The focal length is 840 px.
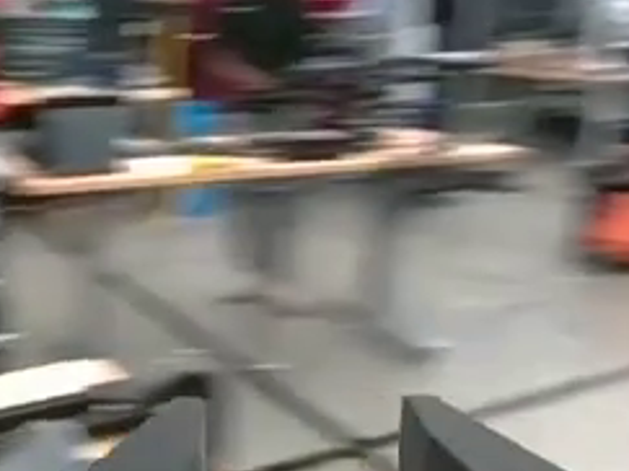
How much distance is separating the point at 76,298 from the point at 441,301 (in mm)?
1631

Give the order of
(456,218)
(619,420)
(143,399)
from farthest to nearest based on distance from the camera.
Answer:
(456,218) → (619,420) → (143,399)

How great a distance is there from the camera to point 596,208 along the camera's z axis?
4.316 m

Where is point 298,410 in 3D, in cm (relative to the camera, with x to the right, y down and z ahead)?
(-5.8, 56.9, 269.6)

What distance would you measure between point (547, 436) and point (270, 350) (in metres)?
1.053

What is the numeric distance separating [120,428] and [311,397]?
205.8 centimetres

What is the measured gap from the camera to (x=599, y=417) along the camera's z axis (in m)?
2.766

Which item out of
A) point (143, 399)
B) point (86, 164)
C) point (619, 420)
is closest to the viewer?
point (143, 399)

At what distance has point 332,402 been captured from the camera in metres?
2.776

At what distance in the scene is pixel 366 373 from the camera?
3.005m

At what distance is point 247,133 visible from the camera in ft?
9.559

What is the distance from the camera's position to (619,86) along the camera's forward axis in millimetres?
5449

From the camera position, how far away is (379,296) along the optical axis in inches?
132.01

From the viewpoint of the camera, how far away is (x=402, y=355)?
318.1cm

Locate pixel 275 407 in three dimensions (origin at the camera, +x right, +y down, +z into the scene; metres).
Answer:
(-0.134, 0.565, 2.706)

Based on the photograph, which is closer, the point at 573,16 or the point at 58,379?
the point at 58,379

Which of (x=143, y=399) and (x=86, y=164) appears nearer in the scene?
(x=143, y=399)

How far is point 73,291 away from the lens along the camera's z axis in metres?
3.705

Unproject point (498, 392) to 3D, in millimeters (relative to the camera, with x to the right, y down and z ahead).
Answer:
(618, 541, 2922)

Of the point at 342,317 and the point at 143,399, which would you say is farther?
the point at 342,317

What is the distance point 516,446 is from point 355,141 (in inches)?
115.15

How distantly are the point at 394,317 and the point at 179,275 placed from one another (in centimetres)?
108.2

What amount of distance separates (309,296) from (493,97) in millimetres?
2402
